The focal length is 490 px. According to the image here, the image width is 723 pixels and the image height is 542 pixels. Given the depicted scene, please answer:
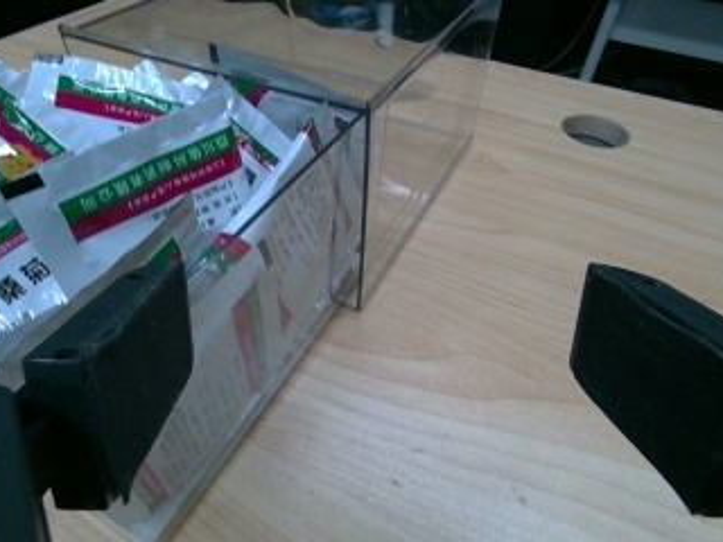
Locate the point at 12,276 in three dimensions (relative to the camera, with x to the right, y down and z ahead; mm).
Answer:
(-104, 2, 141)

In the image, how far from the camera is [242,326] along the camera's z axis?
0.16m

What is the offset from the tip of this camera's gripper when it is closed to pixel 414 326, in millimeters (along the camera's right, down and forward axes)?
(22, 21, 130)

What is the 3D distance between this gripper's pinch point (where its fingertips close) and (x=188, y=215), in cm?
6.1

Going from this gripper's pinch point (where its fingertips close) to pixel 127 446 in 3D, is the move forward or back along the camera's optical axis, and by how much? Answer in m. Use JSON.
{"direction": "back", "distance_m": 0.044}

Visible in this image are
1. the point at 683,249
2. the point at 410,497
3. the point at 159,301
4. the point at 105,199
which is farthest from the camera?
the point at 683,249

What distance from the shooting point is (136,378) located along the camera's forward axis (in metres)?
0.07

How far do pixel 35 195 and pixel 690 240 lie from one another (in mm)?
329

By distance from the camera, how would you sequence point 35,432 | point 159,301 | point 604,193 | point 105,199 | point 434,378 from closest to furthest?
point 35,432, point 159,301, point 105,199, point 434,378, point 604,193

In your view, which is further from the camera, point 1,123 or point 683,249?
point 683,249

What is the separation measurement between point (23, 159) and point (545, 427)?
22.0 cm

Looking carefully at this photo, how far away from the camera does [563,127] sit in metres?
0.39

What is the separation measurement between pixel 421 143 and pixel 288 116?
0.07 metres

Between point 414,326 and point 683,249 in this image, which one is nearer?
point 414,326

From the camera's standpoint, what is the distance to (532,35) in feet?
4.83

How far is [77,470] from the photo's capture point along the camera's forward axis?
0.06 meters

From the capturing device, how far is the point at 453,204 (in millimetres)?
312

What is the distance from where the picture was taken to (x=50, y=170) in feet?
0.41

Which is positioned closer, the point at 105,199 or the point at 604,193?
the point at 105,199

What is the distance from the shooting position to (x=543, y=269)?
0.27 meters

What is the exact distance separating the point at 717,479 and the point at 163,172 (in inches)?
5.74

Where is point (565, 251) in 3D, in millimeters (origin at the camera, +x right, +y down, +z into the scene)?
(116, -11, 285)

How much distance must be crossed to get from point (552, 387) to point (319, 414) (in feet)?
0.34

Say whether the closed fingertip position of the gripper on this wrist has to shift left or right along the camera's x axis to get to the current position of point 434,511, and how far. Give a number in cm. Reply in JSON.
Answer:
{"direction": "right", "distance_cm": 2.3}

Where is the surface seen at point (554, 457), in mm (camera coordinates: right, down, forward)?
(78, 75, 200)

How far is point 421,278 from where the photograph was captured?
26.5cm

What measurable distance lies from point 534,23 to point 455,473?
5.131 ft
